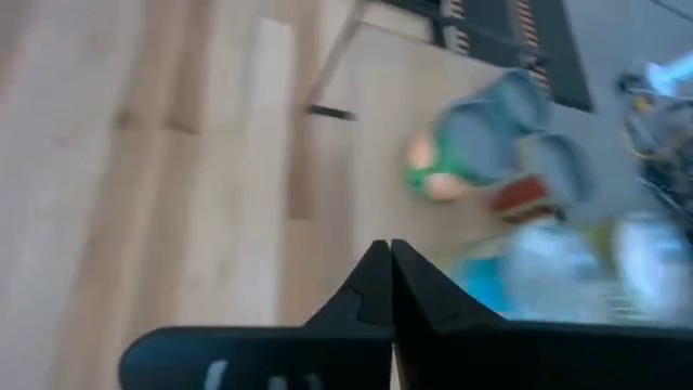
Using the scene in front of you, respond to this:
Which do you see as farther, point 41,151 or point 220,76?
point 220,76

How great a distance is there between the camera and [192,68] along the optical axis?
1.292 ft

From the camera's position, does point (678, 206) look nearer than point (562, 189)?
No

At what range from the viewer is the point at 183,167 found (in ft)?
1.17

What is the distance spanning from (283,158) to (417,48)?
0.609ft

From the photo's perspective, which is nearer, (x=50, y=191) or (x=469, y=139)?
(x=469, y=139)

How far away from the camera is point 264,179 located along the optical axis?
1.267ft

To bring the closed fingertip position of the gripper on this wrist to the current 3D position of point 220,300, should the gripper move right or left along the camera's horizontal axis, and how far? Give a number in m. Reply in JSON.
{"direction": "left", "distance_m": 0.136}

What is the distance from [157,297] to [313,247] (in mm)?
155

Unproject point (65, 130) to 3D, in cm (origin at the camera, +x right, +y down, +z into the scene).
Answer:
(-27.0, -6.3, 32.6)

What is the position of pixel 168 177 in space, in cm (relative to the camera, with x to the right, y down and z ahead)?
(-18.4, -2.1, 34.8)

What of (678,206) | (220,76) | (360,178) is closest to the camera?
(360,178)

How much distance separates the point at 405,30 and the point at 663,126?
2799 millimetres

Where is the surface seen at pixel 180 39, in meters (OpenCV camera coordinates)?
(-0.198, -0.182, 0.399)

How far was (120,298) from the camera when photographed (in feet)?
0.99

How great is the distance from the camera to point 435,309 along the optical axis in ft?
0.21

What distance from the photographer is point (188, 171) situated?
0.36 m

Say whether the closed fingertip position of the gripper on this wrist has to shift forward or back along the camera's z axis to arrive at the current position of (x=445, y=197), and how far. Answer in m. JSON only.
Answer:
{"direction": "forward", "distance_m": 0.159}

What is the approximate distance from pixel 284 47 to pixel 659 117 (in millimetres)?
3004

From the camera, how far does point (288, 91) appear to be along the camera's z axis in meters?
0.43

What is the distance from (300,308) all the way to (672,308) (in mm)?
289

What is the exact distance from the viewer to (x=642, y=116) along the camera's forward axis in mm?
2338

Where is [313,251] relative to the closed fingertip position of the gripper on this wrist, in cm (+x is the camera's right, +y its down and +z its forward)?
(-5.3, 4.0, 27.3)

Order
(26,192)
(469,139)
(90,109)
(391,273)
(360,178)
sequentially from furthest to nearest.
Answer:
(90,109), (26,192), (360,178), (469,139), (391,273)

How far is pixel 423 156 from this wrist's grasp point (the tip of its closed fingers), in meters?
0.16

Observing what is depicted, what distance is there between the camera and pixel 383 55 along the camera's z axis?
1.018 ft

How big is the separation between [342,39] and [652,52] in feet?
10.96
